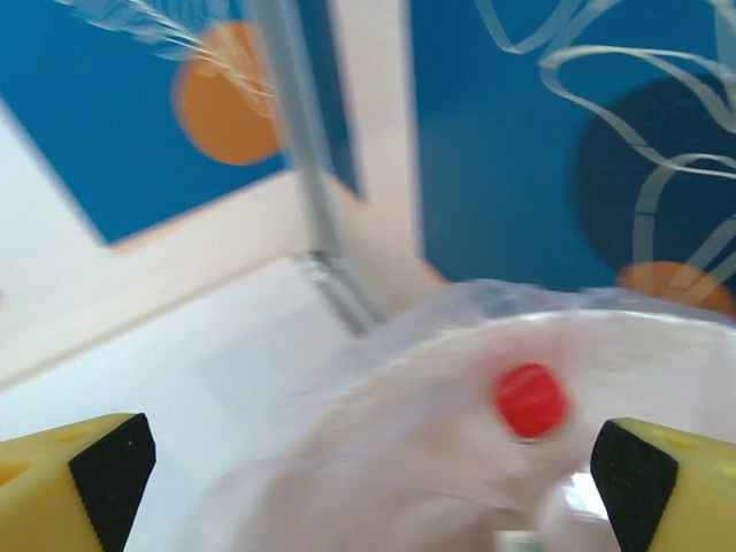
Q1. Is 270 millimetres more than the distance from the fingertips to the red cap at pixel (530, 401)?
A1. Yep

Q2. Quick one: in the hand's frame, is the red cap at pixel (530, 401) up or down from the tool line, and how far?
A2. 60 millimetres down

